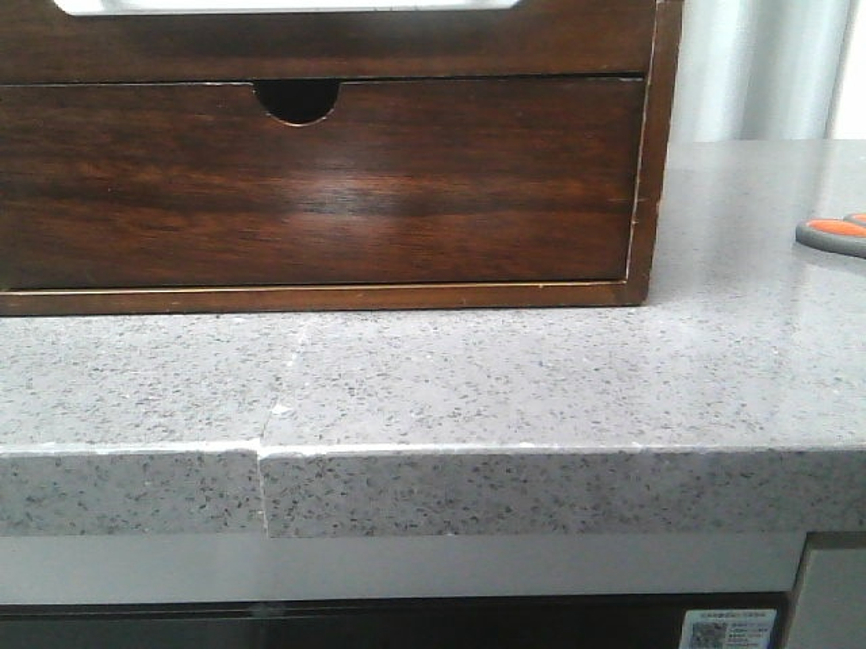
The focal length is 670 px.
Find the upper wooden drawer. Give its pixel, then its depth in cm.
(41, 43), 29.9 cm
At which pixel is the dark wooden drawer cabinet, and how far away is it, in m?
(521, 154), 0.319 m
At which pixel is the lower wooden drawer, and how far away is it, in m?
(194, 184), 0.322 m
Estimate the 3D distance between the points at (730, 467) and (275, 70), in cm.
25.3
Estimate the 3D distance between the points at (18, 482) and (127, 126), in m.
0.17
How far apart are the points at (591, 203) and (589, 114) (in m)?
0.04
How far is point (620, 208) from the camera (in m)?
0.33
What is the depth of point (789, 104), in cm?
82.2
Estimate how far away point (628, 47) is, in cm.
30.2
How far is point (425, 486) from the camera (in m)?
0.24
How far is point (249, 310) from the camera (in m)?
0.34
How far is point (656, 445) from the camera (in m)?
0.24
